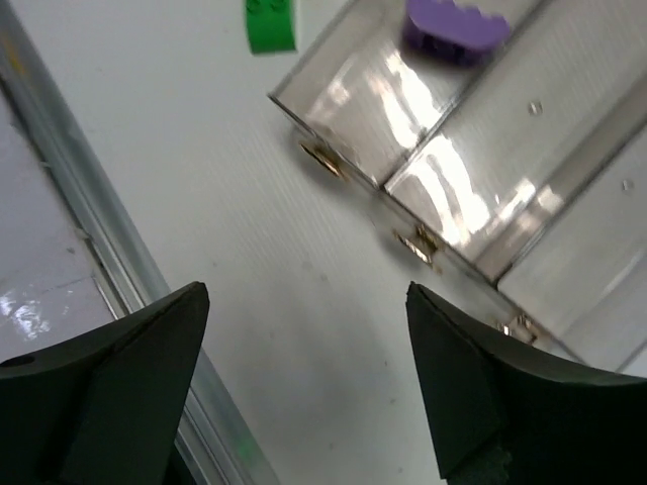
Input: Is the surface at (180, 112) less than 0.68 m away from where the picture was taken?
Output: yes
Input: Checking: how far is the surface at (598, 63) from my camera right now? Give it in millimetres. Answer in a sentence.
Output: Measured from the camera, the surface at (598, 63) is 252 mm away.
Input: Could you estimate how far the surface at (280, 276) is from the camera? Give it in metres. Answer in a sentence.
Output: The distance between the lens and the surface at (280, 276) is 0.286 m.
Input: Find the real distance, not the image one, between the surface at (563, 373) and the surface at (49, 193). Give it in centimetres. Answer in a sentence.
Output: The actual distance between the surface at (563, 373) and the surface at (49, 193) is close to 34.7 cm.
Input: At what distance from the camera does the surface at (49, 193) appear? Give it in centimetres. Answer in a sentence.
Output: The surface at (49, 193) appears at a camera distance of 29.9 cm.
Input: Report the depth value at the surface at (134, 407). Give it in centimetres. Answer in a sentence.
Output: Looking through the camera, the surface at (134, 407) is about 9.3 cm away.
